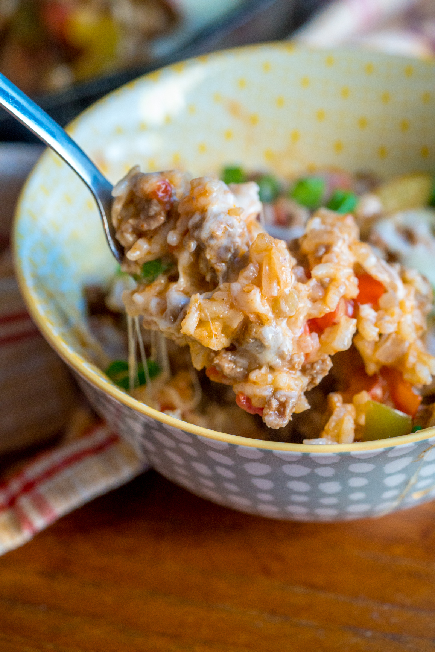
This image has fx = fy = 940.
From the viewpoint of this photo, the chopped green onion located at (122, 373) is twelve inches away.
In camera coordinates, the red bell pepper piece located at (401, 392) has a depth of eleven inches.
